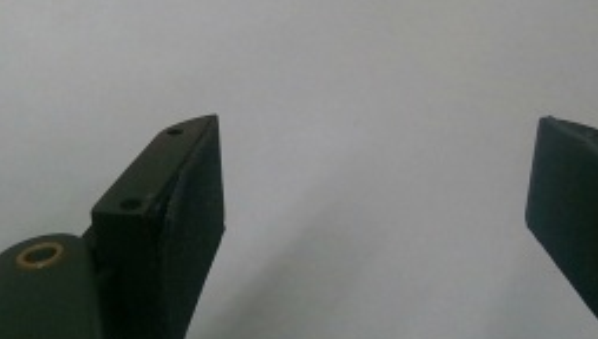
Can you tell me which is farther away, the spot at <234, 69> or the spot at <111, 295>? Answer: The spot at <234, 69>.
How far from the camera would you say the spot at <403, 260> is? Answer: 15.5 cm.
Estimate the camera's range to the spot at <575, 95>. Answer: 21.1 cm.
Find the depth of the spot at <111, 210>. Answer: 7.2 cm.
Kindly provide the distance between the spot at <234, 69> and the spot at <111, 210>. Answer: 12.3 cm.
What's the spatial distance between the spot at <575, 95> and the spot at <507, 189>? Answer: 6.9 cm.
